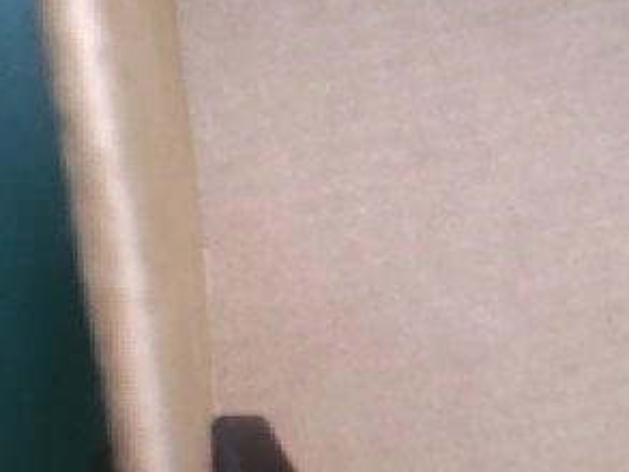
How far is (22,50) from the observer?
0.169 m

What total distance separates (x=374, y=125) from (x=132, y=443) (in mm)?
84

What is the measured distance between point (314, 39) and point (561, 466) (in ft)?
0.242

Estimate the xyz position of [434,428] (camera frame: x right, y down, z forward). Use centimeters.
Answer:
(1.8, 2.9, 16.3)

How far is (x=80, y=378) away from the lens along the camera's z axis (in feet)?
0.573

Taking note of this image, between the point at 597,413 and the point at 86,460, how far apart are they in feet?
0.265

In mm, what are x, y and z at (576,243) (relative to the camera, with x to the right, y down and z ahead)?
(39, 1, 165)

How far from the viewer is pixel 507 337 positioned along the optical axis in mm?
164

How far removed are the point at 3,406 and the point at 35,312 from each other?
1.7cm

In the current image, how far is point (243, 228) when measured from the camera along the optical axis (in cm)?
15.7

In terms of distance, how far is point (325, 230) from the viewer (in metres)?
0.159

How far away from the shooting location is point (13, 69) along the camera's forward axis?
169 mm

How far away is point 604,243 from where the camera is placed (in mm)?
166

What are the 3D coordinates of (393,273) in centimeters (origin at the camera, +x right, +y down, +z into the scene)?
(1.2, 0.6, 16.1)

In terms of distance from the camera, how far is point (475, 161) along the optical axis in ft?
0.532

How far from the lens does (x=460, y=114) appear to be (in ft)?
0.530

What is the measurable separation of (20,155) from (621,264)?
0.095 meters
